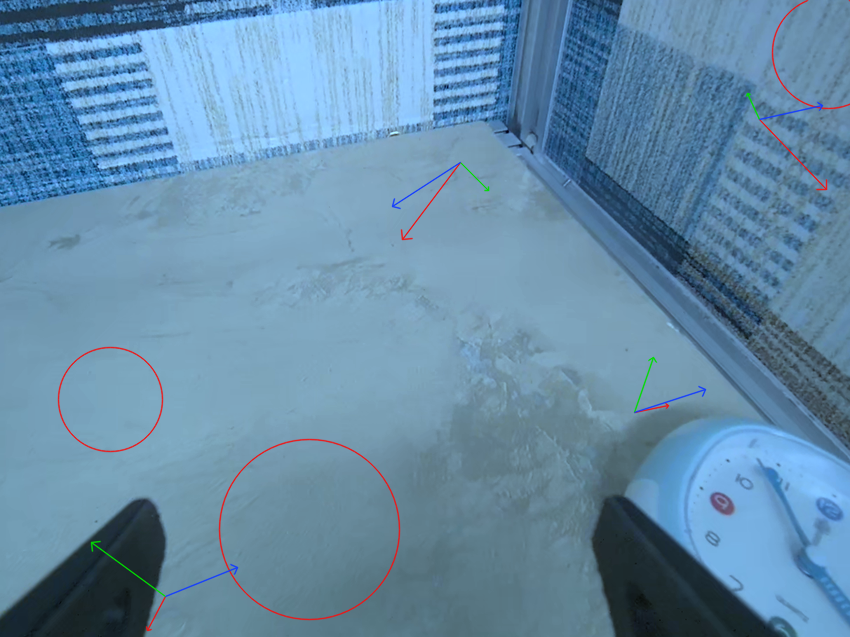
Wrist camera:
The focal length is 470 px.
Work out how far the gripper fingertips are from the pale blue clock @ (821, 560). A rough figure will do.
7 inches
